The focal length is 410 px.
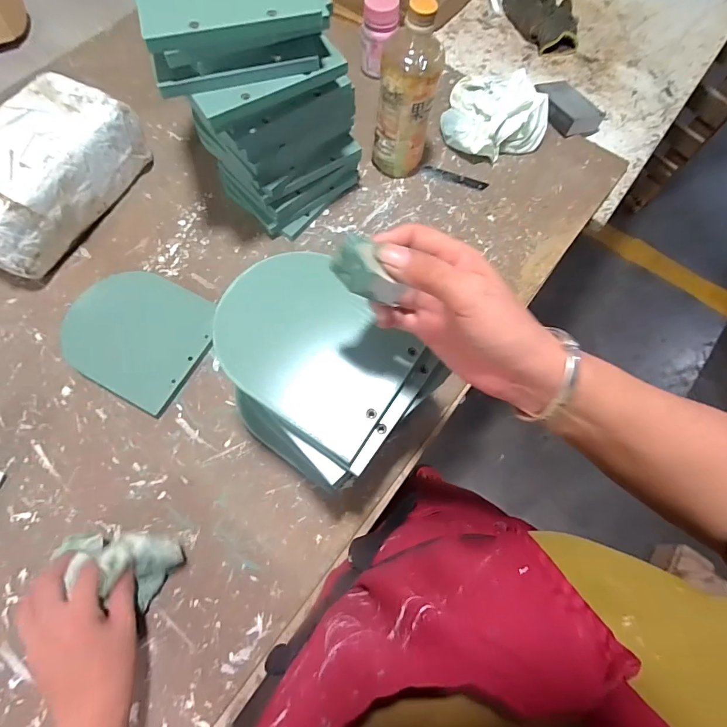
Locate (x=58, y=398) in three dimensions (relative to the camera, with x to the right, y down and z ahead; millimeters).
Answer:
(-353, 40, 471)

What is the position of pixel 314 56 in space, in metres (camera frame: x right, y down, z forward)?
(-0.046, -0.292, 0.387)

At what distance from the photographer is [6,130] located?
0.468 m

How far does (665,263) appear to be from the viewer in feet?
5.389

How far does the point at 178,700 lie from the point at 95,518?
193mm

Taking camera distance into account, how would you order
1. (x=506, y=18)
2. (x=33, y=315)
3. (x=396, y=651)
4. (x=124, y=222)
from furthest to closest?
(x=506, y=18) > (x=124, y=222) > (x=33, y=315) > (x=396, y=651)

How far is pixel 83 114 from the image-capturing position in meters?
0.490

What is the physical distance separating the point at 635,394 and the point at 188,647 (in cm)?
44.5

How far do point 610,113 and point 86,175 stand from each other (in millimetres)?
811

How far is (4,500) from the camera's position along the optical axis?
0.430m

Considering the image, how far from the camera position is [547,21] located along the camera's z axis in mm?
733

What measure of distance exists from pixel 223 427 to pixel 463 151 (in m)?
0.514

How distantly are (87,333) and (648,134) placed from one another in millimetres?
896

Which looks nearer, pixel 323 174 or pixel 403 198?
pixel 323 174

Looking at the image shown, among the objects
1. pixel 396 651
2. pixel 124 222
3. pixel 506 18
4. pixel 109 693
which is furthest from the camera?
pixel 506 18

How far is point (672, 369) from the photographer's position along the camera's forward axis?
1.501 m

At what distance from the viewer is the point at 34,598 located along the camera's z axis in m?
0.341

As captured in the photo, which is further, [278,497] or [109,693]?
[278,497]

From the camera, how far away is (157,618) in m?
0.399

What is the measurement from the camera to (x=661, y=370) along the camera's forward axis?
4.931ft

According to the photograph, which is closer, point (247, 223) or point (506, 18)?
point (247, 223)

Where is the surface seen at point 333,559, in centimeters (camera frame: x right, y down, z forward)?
(-3.1, 20.4, 42.3)

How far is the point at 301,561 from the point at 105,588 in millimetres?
175
